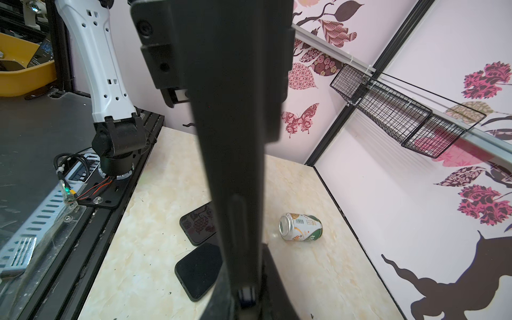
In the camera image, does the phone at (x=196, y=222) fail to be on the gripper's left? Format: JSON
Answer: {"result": "no"}
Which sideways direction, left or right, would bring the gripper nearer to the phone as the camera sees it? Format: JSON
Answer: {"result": "left"}
